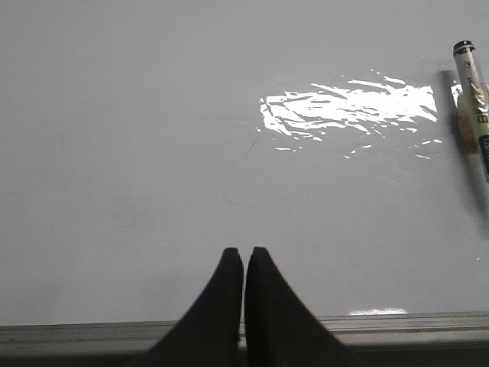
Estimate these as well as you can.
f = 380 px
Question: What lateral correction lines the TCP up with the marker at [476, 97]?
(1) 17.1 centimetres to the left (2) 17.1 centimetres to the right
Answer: 2

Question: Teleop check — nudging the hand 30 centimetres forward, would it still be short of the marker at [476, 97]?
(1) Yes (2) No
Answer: 2

